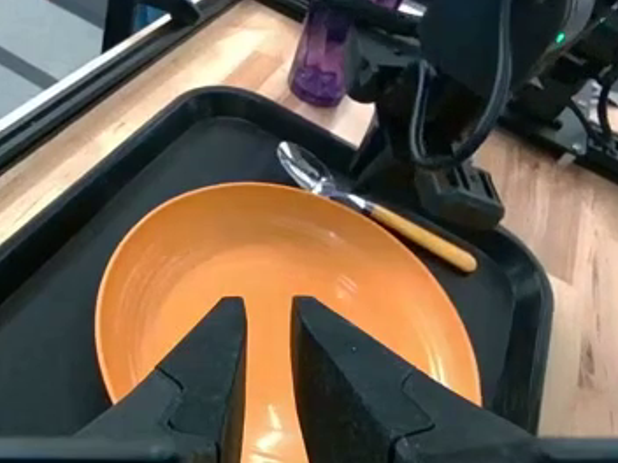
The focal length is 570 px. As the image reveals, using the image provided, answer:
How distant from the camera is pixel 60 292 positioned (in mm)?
353

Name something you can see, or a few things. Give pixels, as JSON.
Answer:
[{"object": "spoon", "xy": [381, 214]}]

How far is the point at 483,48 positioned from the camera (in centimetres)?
29.6

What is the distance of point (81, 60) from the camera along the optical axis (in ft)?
6.068

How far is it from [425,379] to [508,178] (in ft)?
1.932

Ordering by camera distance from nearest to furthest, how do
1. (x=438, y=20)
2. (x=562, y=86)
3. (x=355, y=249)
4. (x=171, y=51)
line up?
(x=438, y=20)
(x=355, y=249)
(x=171, y=51)
(x=562, y=86)

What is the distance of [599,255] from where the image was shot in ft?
1.948

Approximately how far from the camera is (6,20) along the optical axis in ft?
6.102

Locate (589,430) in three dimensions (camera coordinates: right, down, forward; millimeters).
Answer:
(199, 144, 444)

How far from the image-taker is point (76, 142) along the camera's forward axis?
441mm

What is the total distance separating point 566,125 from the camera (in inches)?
27.08

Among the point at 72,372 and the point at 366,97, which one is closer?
the point at 72,372

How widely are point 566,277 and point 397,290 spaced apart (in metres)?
0.207

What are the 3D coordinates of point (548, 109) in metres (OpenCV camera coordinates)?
(0.259, -0.135, 0.669)

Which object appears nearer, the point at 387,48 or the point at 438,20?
the point at 438,20

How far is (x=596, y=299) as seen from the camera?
21.53 inches

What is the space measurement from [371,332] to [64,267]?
0.720 ft

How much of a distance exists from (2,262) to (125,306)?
8.1 cm
